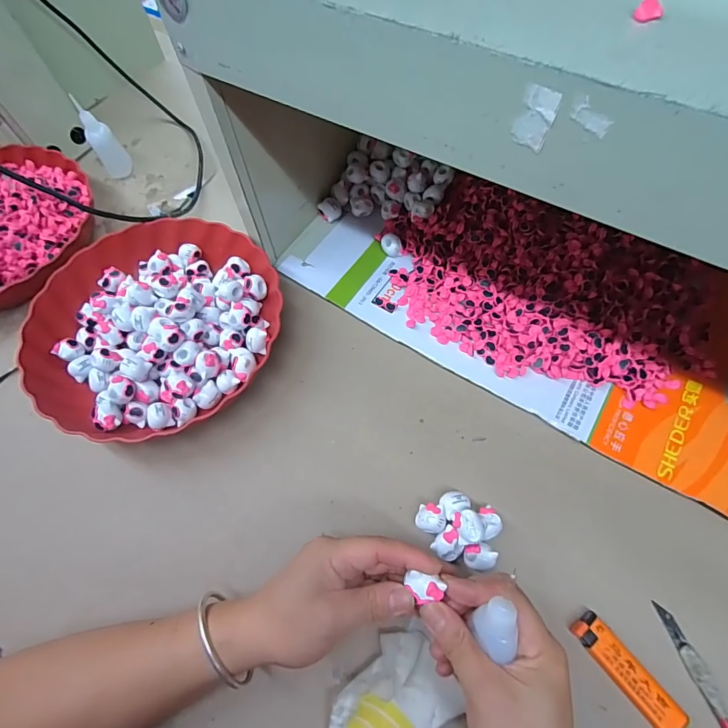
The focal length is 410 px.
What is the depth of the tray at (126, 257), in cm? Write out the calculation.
Endpoints: (21, 328), (281, 326)
True size ≈ 26.5 cm
Size in the image = √((281 - 21)² + (328 - 326)²) = 260 px
Depth = focal length · true size / size in the image = 410 · 26.5 / 260 = 41.8 cm
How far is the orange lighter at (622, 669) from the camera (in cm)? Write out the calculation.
Endpoints: (579, 615), (677, 727)
True size ≈ 10.9 cm
Size in the image = √((677 - 579)² + (727 - 615)²) = 149 px
Depth = focal length · true size / size in the image = 410 · 10.9 / 149 = 30.0 cm
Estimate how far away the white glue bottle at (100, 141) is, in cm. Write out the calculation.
Endpoints: (69, 93), (128, 177)
True size ≈ 13.3 cm
Size in the image = √((128 - 69)² + (177 - 93)²) = 103 px
Depth = focal length · true size / size in the image = 410 · 13.3 / 103 = 52.9 cm
